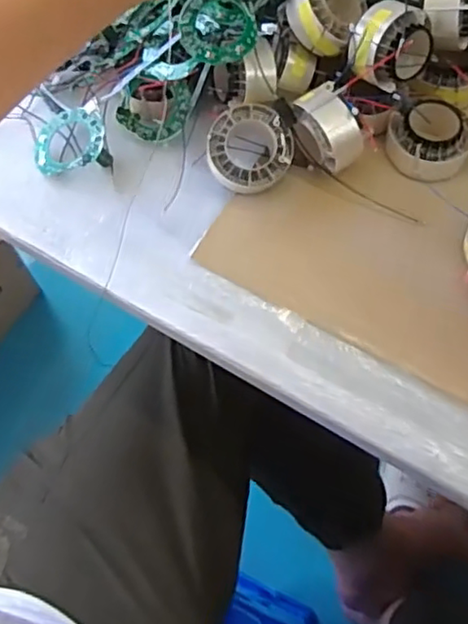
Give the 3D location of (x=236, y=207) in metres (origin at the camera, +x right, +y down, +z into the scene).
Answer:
(0.001, -0.088, 0.491)

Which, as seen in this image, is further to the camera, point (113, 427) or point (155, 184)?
point (113, 427)

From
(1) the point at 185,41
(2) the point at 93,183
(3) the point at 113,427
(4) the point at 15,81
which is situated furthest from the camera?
(3) the point at 113,427

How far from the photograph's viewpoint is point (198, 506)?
0.588m

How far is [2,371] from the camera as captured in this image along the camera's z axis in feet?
4.151

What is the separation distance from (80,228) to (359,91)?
253 millimetres

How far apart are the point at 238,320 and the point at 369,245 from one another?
0.384 ft

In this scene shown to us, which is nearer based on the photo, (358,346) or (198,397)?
(358,346)

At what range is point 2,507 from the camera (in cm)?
59.8

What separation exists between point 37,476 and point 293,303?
0.967 feet

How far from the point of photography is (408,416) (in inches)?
17.00

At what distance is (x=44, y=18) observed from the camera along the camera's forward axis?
0.310 metres

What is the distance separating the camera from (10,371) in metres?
1.268

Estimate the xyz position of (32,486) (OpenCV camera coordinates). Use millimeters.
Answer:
(-178, 141, 594)

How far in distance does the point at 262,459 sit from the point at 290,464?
0.035 meters

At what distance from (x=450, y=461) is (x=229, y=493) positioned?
0.869 feet

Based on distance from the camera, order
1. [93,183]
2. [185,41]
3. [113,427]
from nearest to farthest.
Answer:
[185,41]
[93,183]
[113,427]

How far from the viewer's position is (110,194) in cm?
49.7

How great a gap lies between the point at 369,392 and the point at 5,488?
365 millimetres

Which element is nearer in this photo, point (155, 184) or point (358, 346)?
point (358, 346)

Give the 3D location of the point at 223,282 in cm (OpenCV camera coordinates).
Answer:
(-0.9, -2.7, 47.0)

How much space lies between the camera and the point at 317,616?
1.105 m

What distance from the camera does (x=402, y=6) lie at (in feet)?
1.396
